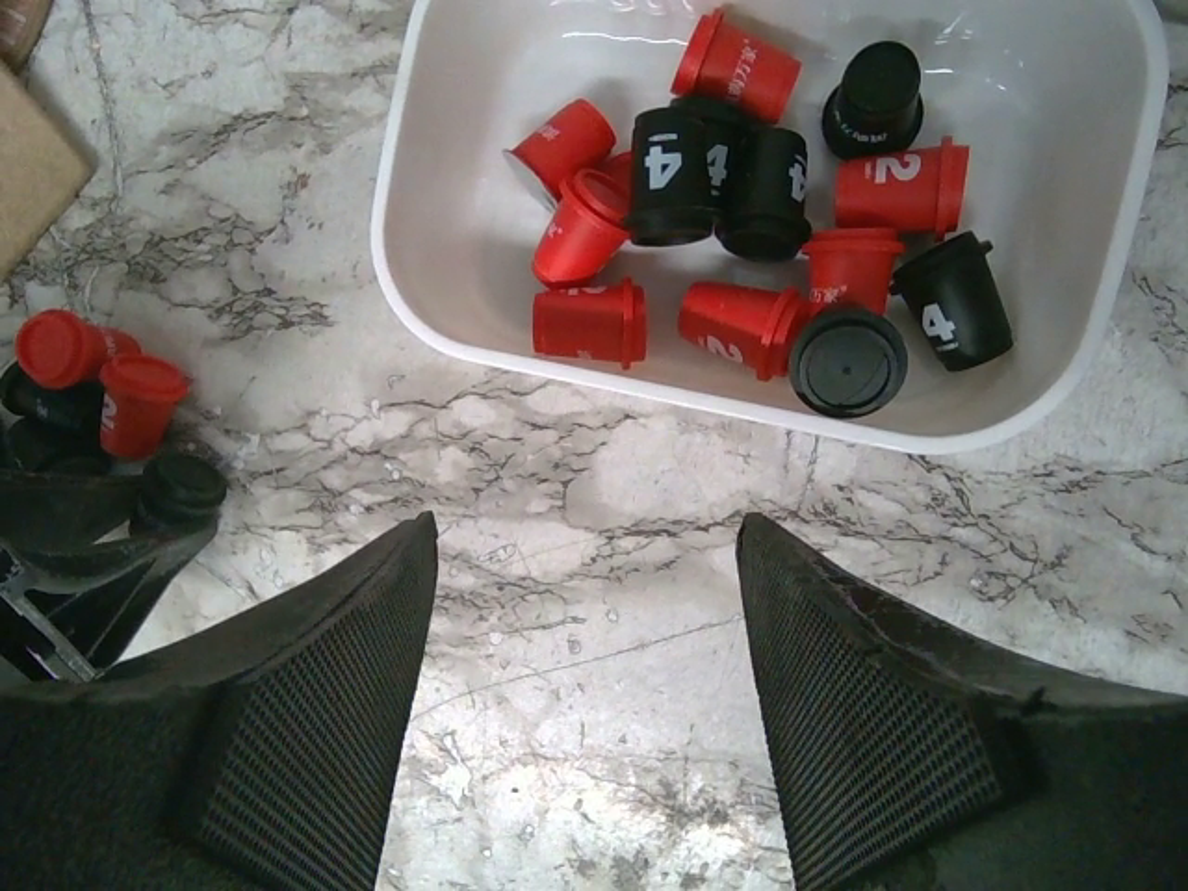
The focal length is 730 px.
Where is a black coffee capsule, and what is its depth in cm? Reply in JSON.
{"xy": [947, 286], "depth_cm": 25.4}
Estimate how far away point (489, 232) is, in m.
0.322
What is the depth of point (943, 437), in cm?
22.3
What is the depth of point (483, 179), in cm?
32.0
